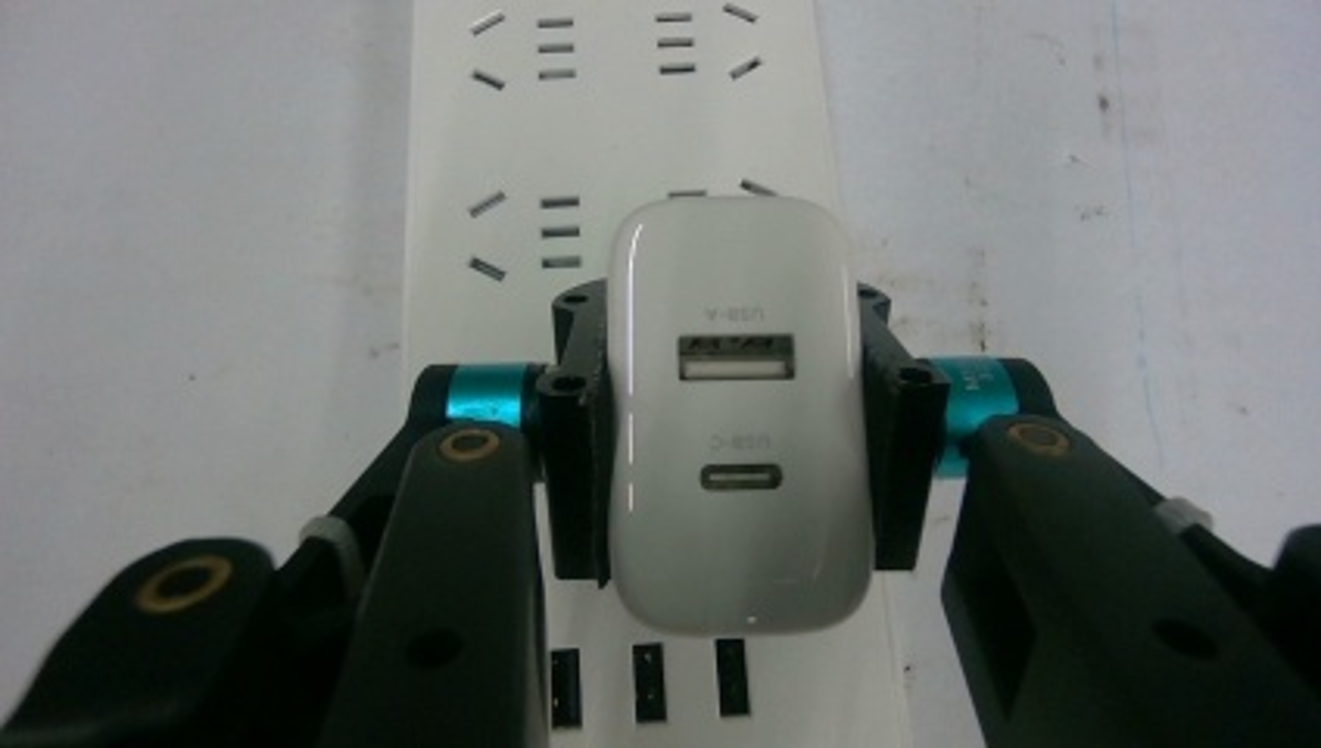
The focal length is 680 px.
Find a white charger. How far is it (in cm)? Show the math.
Pixel: (736, 453)
Endpoints: (741, 197), (741, 634)
Size in pixels = 634 − 197 = 437 px
Real size ≈ 6.2 cm
Depth = focal length × real size / size in pixels = 680 × 6.2 / 437 = 9.6 cm
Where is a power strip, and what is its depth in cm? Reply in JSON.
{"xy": [624, 107], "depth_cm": 13.8}
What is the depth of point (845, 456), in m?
0.091
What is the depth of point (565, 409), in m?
0.085
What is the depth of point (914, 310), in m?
0.160
